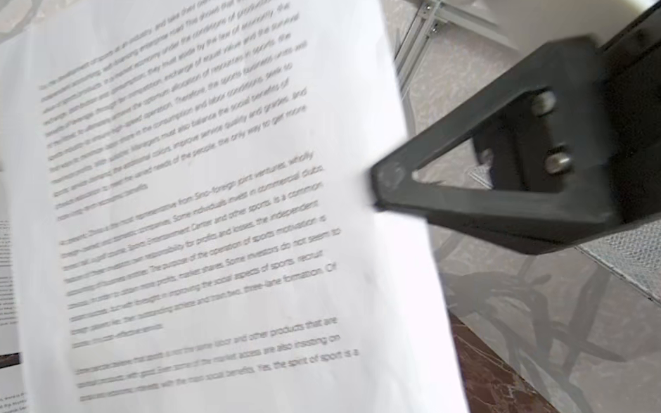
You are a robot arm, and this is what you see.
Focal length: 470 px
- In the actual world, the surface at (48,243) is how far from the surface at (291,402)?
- ~13.0 cm
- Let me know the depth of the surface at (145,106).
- ~20.1 cm
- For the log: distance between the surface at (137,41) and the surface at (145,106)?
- ~3.2 cm
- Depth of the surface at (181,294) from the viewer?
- ~18.4 cm
